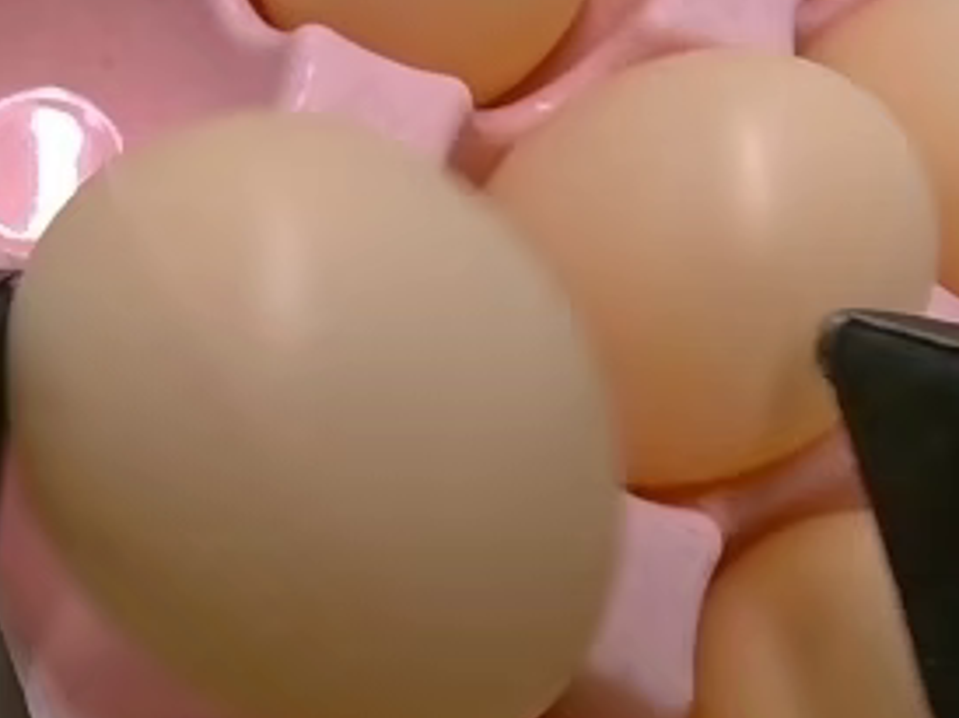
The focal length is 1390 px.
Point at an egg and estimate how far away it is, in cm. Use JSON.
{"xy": [313, 436], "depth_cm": 8.2}
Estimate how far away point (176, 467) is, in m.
0.084
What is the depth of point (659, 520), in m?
0.122
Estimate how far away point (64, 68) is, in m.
0.152
